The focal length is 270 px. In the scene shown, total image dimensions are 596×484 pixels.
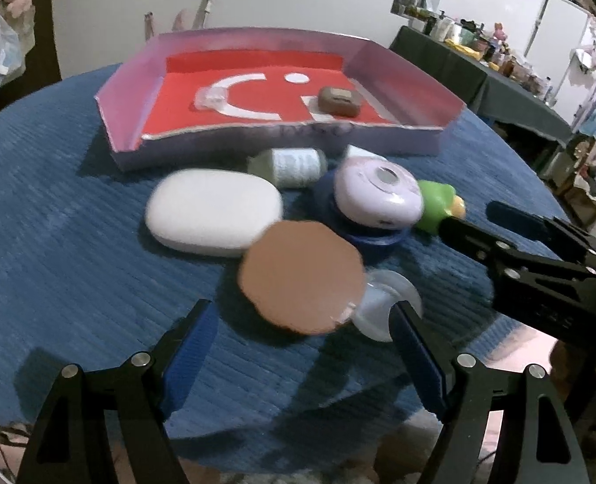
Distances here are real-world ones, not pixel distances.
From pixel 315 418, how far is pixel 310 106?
286 millimetres

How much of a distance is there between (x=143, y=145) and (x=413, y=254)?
19.7 centimetres

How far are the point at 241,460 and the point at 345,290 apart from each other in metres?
0.10

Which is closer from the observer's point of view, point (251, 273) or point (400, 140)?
point (251, 273)

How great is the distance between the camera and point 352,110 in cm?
25.4

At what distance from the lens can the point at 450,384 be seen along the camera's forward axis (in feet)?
0.20

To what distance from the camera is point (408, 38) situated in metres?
1.04

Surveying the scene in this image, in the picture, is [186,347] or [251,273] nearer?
[186,347]

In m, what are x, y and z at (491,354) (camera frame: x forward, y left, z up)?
(0.136, -0.129, -0.077)

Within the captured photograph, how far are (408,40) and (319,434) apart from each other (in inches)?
62.68

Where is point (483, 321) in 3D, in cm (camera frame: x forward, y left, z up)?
(15.0, -12.7, -5.6)

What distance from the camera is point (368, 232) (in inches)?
5.78

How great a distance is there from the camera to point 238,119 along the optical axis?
0.23 metres

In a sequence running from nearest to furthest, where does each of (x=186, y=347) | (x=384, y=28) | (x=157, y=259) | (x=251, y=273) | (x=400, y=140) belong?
(x=186, y=347)
(x=251, y=273)
(x=157, y=259)
(x=400, y=140)
(x=384, y=28)

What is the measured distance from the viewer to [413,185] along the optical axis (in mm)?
142

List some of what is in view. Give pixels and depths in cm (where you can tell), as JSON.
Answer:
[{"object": "small clear case", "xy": [212, 97]}, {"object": "brown case", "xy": [339, 101], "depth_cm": 25.0}, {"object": "clear lid", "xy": [381, 304]}, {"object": "white oval case", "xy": [214, 212], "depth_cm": 14.2}, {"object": "brown disc", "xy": [300, 278], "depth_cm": 12.8}, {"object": "shallow lilac box", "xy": [128, 146]}]

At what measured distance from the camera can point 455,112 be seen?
21.7 cm

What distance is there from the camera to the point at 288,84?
30.5cm
